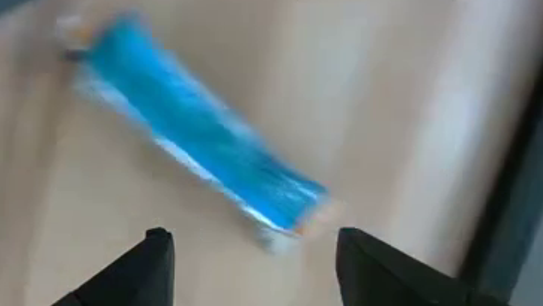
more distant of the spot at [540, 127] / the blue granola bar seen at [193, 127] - The spot at [540, 127].
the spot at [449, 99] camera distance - 24.6 cm.
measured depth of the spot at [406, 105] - 23.8 cm.
